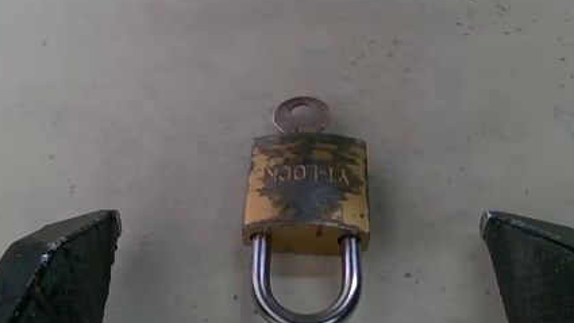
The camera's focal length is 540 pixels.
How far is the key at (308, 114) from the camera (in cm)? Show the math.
Physical size ≈ 1.3 cm
Endpoints: (273, 116), (328, 113)
Apparent size = sqrt((328 - 273)^2 + (116 - 113)^2) = 55 px
Depth = focal length * physical size / apparent size = 540 * 1.3 / 55 = 12.8 cm
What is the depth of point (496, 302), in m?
0.099
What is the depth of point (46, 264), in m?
0.072
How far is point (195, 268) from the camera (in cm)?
10.6
